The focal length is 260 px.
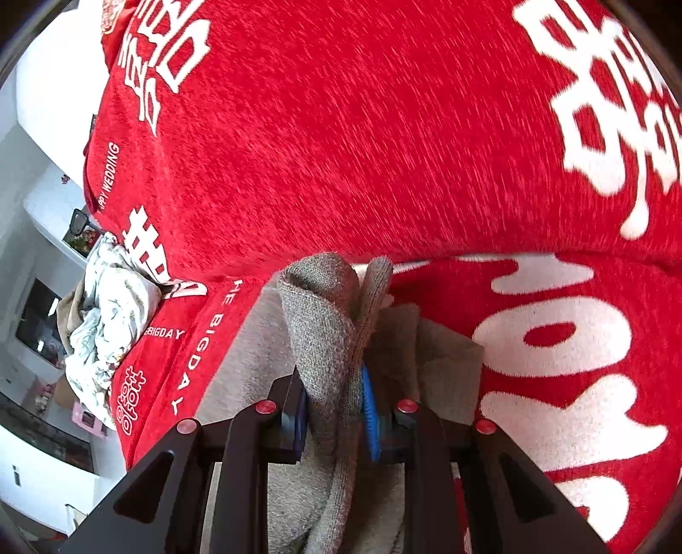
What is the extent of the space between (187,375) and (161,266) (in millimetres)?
342

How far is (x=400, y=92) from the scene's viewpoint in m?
0.12

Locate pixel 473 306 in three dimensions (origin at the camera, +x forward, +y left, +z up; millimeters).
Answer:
(195, -114, -13)

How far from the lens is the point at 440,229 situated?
0.17m

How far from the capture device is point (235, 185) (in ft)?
0.76

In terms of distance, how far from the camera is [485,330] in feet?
0.58

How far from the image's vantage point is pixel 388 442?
66 millimetres

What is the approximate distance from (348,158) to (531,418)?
0.696 feet

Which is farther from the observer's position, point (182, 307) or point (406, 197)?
point (182, 307)

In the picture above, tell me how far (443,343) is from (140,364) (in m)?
0.69

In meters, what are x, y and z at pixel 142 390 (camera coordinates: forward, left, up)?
(0.456, 0.447, -0.230)

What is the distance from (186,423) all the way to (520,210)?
20.5cm

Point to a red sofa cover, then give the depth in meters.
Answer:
[362,139], 0.150 meters

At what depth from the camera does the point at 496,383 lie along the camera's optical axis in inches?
5.77

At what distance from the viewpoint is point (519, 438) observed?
0.11 metres

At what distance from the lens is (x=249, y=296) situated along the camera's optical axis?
0.40 m

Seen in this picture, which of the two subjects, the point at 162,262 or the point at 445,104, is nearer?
the point at 445,104

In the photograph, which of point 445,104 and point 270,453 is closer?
point 270,453
